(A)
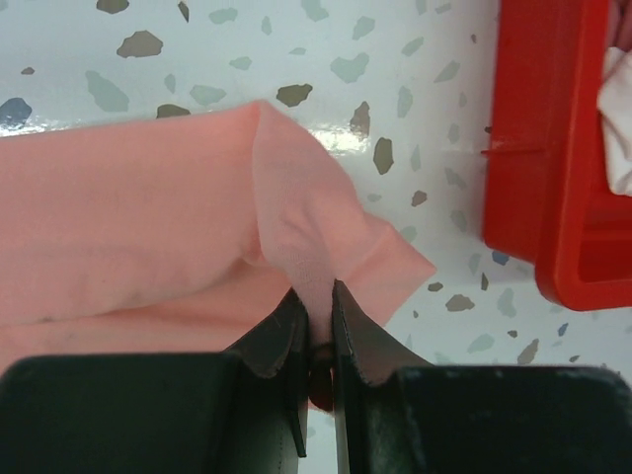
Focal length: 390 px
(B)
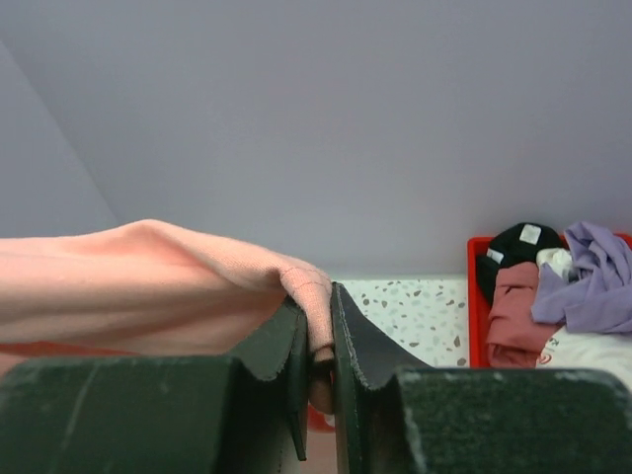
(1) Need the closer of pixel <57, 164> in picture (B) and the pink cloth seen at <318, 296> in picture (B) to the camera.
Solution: the pink cloth seen at <318, 296> in picture (B)
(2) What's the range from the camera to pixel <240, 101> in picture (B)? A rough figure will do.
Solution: 74cm
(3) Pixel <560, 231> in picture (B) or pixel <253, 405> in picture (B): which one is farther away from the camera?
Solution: pixel <560, 231> in picture (B)
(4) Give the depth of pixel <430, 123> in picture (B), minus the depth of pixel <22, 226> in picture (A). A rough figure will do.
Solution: 50cm
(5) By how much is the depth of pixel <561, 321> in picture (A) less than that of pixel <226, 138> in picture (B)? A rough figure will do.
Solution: 53cm
